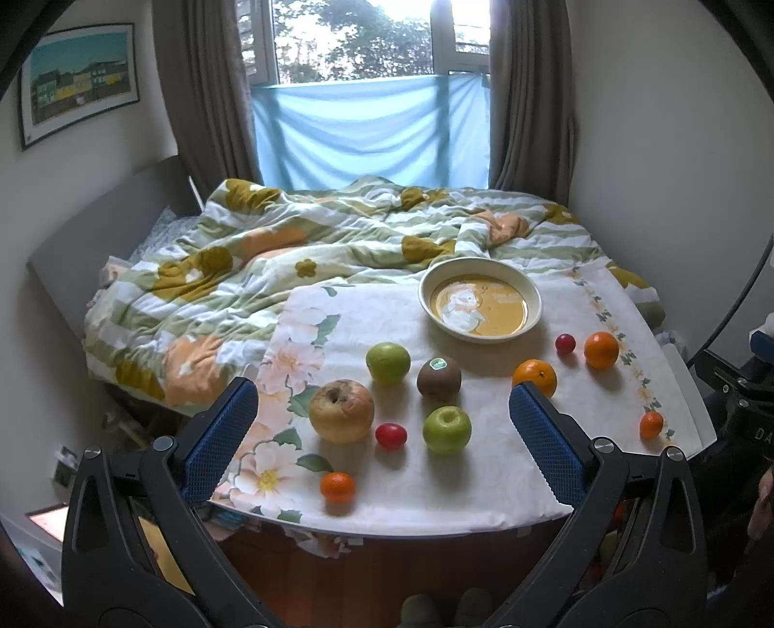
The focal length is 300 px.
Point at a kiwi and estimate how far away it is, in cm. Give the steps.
Position in the image: (439, 378)
Opposite edges: (417, 378), (461, 378)
Span in the image = 461 − 417 = 44 px
True span ≈ 5.2 cm
Distance from the camera = focal length × true span ÷ span in the image = 300 × 5.2 ÷ 44 = 35.5 cm
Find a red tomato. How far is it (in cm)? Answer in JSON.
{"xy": [391, 435], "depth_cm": 29.3}
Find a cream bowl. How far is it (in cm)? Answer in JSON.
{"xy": [458, 266], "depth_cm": 52.2}
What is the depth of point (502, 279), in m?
0.51
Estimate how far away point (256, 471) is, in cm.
27.7
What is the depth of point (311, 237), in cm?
102.2
